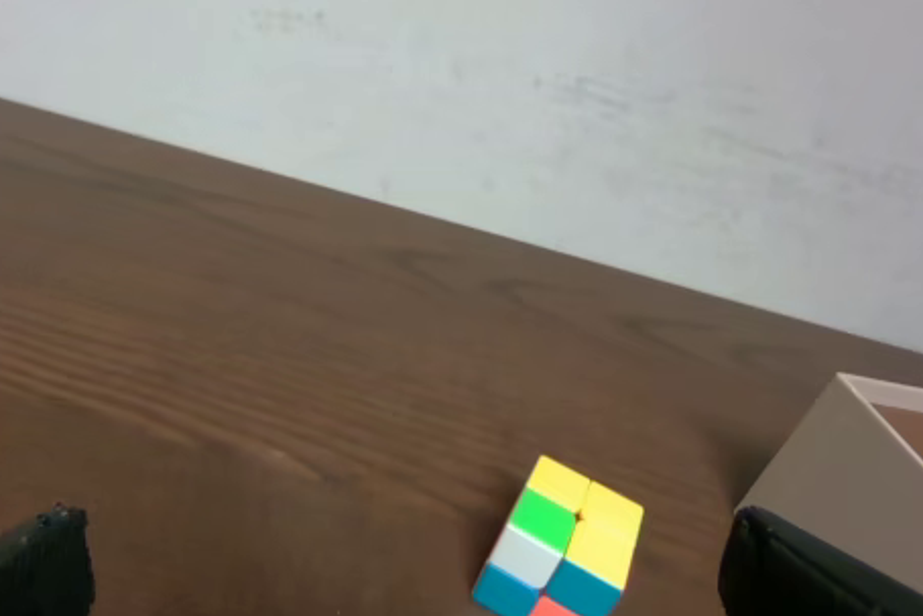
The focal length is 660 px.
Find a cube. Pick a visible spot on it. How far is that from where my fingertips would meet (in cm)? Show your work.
Where the fingertips would meet: at (390, 544), depth ≈ 9.5 cm
Cube: at (551, 580), depth ≈ 26.0 cm
Ahead = object depth - fingertip depth = 26.0 - 9.5 = 16.5 cm
Right of the fingertips ≈ 6.2 cm
Down from the fingertips ≈ 7.3 cm
Total distance = √(ahead² + right² + down²) = √(16.5² + 6.2² + 7.3²) = 19.1 cm
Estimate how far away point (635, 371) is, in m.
0.48
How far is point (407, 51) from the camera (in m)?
0.55
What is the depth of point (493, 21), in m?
0.53
